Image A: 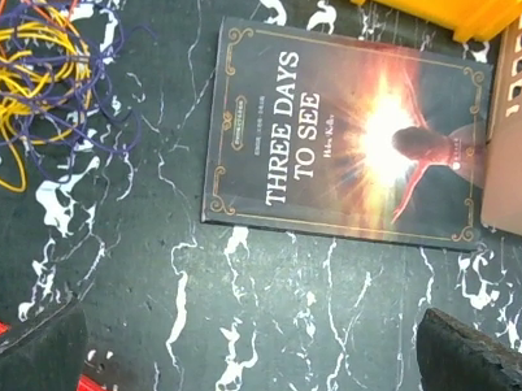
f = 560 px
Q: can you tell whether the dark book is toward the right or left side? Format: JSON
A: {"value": "right"}
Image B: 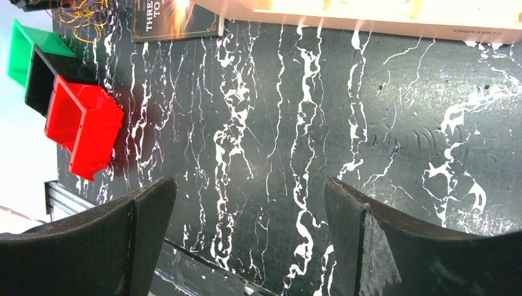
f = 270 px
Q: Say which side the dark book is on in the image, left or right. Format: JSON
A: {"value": "left"}
